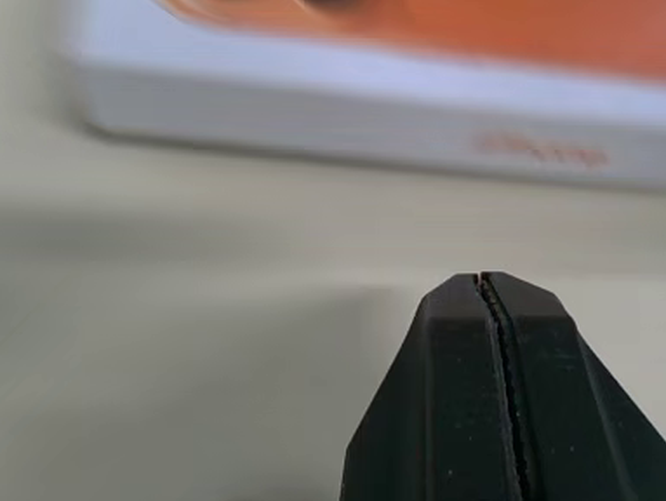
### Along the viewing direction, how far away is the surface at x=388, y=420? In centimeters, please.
about 6.9 cm

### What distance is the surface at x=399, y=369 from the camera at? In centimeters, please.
about 7.5 cm

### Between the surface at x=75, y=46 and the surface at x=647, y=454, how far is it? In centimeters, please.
about 9.3 cm

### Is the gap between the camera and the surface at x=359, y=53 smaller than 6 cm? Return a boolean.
false

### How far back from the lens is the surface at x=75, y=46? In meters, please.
about 0.104 m

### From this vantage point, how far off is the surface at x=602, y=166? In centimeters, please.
about 12.6 cm

